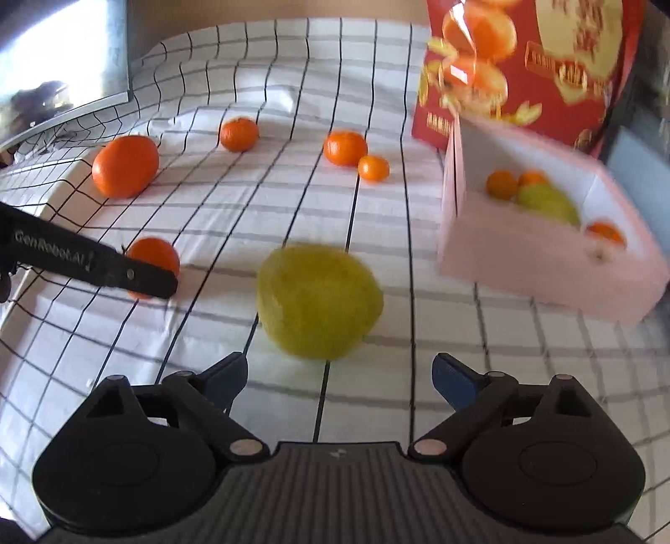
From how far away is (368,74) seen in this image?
373 mm

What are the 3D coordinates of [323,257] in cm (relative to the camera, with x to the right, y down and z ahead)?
(-0.6, -1.0, 13.1)

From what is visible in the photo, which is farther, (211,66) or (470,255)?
(211,66)

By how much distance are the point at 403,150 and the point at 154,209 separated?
293 mm

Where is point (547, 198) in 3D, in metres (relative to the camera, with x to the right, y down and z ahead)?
(0.168, -0.066, 0.202)

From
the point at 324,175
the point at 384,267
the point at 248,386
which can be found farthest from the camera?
the point at 324,175

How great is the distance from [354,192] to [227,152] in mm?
182

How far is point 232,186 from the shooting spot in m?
0.291

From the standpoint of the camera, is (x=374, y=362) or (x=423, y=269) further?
(x=423, y=269)

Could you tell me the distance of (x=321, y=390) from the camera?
6.21 inches

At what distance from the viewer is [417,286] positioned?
0.209 meters

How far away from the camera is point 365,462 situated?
5.0 centimetres

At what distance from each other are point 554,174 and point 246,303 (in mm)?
359

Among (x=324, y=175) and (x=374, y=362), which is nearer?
(x=374, y=362)

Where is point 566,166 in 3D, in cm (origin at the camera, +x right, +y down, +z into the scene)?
(27.1, -13.5, 27.7)

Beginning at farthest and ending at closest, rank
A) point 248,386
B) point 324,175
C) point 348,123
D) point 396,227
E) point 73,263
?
point 348,123 > point 324,175 > point 396,227 > point 248,386 > point 73,263

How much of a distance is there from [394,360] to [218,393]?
107 millimetres

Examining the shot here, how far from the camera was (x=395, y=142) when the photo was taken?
37.4 cm

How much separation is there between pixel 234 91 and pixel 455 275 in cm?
36.8

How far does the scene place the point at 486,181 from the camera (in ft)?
1.006

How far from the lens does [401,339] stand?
18.0 cm

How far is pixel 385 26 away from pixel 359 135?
196 millimetres

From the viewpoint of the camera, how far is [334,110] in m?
0.361
